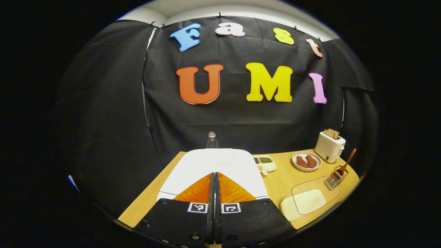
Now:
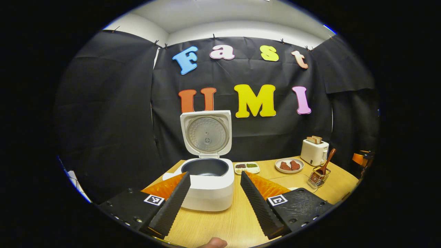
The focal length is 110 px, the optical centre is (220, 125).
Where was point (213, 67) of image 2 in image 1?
[219, 43]
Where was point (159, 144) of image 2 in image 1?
[154, 133]
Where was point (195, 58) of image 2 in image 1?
[197, 34]
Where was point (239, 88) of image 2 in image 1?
[251, 66]
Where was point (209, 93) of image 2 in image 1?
[215, 71]
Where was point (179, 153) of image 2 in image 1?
[177, 143]
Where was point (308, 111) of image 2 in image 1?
[324, 100]
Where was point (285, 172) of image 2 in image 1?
[303, 170]
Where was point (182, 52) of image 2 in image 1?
[182, 29]
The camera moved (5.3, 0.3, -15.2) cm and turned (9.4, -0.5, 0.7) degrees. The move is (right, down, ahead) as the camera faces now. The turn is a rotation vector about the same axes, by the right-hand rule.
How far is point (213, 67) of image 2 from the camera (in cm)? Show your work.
Same point in image 1: (219, 43)
Lens distortion: too large to triangulate
Depth ≈ 80.4 cm
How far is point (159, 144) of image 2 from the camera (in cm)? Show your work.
Same point in image 1: (154, 133)
Lens distortion: too large to triangulate
Depth ≈ 87.1 cm
